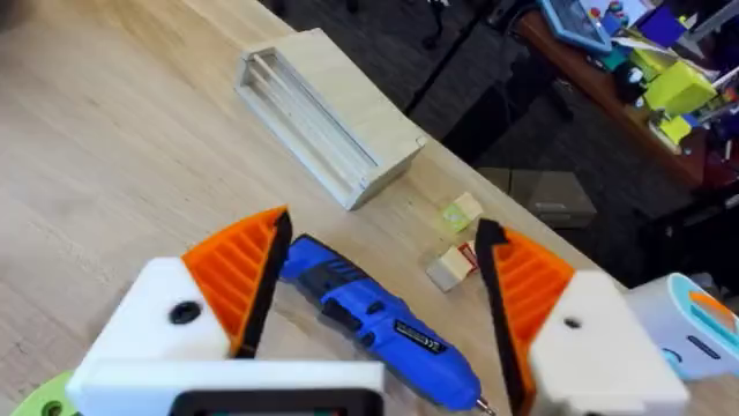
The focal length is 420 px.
(1) Please compute the straight-line distance between the blue screwdriver at 375,329 and the spot at 642,82.
Solution: Looks like 123.0 centimeters.
(2) Please compute the straight-line distance between the spot at 699,157 and the spot at 501,141.
Solution: Looks like 110.8 centimeters.
(3) Please compute the straight-line distance between the spot at 298,253 and the spot at 43,296.
Solution: Looks like 17.4 centimeters.
